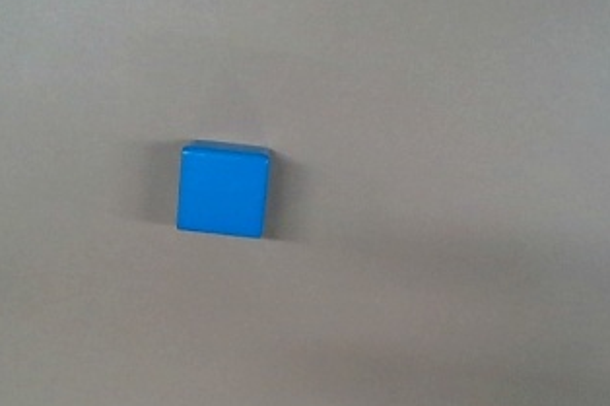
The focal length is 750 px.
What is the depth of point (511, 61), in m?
0.470
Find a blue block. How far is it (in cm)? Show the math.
Location: (224, 177)
Edge pixels: (217, 234), (228, 145)
Apparent span = sqrt((228 - 217)^2 + (234 - 145)^2) = 90 px
Real span ≈ 5.2 cm
Depth = focal length * real span / apparent span = 750 * 5.2 / 90 = 43.3 cm
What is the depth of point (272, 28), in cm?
46.3
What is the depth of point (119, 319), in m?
0.503
